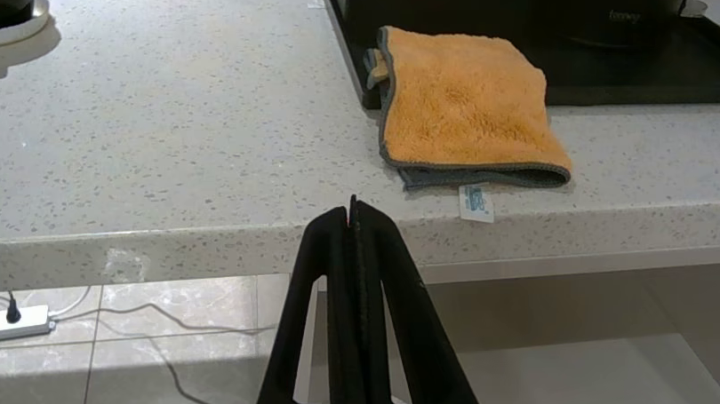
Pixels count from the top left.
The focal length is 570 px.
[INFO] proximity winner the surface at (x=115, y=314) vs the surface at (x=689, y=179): The surface at (x=689, y=179)
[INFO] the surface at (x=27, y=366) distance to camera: 111 cm
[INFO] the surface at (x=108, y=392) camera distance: 110 cm
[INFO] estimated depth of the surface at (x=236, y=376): 117 cm
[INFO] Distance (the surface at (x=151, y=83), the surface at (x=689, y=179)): 35 cm
